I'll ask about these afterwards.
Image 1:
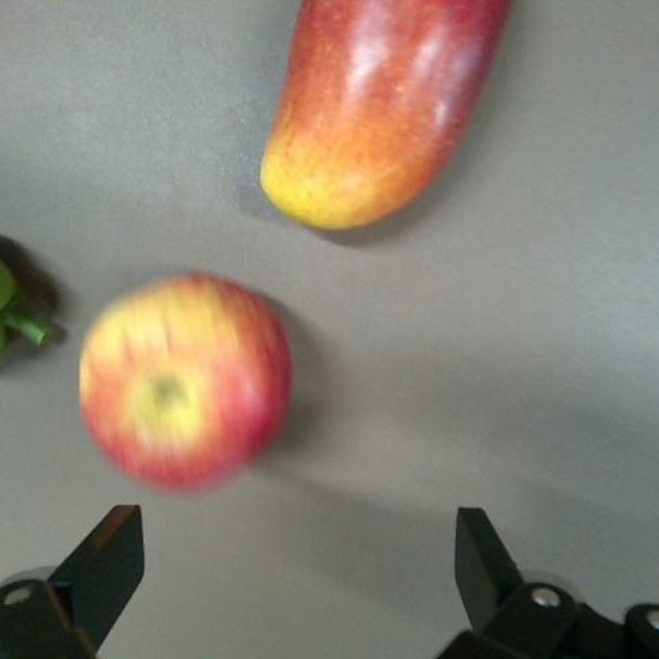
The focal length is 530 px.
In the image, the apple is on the left.
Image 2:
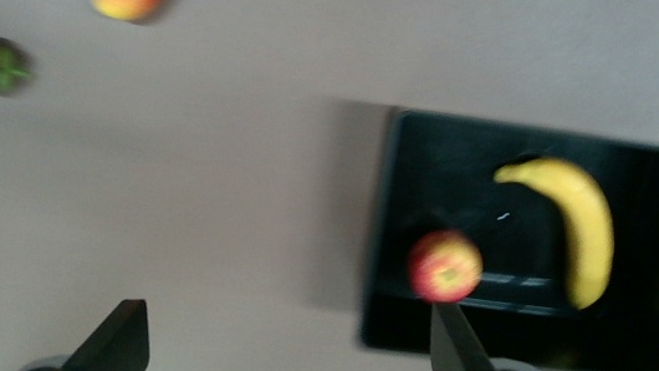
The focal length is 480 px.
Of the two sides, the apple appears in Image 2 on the right.
